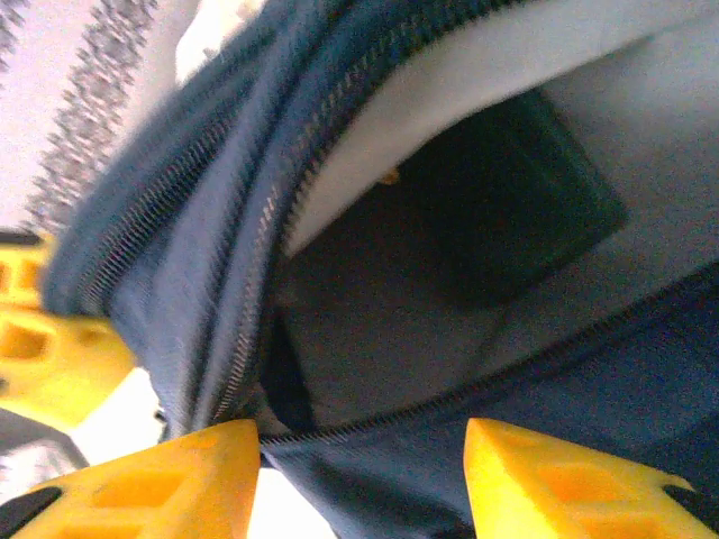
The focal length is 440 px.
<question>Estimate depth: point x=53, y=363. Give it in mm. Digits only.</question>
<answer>113</answer>
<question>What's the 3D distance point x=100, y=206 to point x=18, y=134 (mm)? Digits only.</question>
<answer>604</answer>
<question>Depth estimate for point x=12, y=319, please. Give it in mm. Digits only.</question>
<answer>115</answer>
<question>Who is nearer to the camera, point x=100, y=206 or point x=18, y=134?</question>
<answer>point x=100, y=206</answer>
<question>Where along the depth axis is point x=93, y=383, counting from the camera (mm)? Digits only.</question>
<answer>125</answer>
